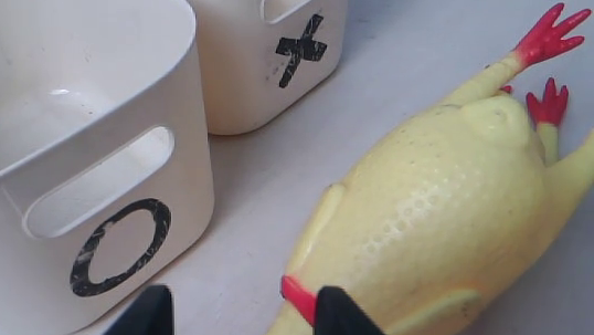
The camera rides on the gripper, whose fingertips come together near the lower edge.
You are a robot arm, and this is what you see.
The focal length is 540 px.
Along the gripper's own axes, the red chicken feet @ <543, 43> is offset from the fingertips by 16 centimetres right, 4 centimetres up and 20 centimetres forward.
